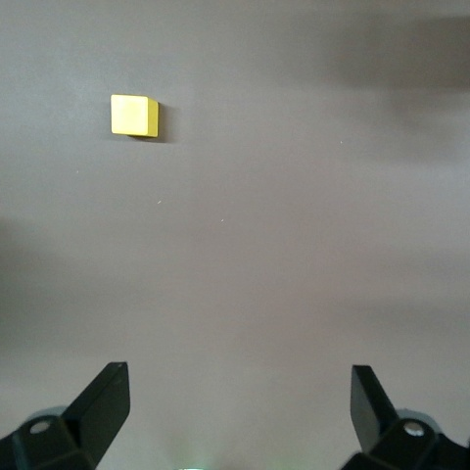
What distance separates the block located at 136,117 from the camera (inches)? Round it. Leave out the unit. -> 20
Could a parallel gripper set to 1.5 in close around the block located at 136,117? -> No
